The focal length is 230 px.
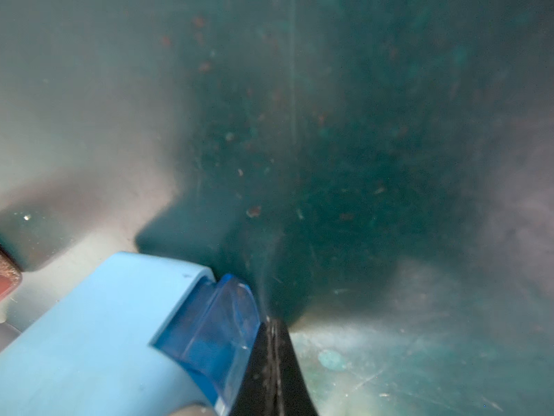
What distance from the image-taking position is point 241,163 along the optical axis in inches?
2.49

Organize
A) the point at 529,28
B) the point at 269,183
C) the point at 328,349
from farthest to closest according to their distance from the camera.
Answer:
the point at 328,349
the point at 269,183
the point at 529,28

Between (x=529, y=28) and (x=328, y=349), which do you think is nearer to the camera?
(x=529, y=28)

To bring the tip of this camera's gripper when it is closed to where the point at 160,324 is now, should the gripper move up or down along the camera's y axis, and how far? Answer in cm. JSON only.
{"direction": "up", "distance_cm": 1.7}

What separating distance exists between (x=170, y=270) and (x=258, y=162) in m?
0.054

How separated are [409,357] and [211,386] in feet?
0.216

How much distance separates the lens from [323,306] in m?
0.083

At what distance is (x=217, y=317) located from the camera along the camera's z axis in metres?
0.077

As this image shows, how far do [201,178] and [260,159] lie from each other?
0.85 inches

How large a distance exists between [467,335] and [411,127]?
0.060 m

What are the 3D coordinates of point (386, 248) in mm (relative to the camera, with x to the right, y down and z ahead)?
(28, 10, 63)

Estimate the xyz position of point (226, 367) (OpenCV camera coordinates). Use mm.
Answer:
(-16, 46, 71)

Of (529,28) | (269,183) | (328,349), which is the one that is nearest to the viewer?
(529,28)

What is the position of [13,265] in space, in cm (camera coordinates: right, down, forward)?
(-21.8, 4.4, 17.9)

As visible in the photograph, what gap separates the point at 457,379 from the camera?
0.262 feet

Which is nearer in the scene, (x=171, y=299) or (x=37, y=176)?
(x=171, y=299)

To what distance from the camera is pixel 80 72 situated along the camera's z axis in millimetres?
64

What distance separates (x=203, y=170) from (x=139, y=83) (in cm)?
2.7

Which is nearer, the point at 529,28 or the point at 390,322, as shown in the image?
the point at 529,28

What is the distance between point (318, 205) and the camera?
2.44 inches

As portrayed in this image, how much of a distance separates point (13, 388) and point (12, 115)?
8.8 cm

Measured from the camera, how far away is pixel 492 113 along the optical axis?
42 millimetres

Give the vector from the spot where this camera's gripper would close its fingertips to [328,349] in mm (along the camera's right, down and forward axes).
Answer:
(25, 3, 0)

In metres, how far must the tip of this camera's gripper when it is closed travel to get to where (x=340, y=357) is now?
0.031

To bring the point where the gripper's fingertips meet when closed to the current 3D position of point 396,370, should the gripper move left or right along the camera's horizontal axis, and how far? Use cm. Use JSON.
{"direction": "right", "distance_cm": 4.8}

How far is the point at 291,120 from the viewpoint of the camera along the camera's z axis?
5.3 cm

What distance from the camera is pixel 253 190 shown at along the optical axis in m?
0.066
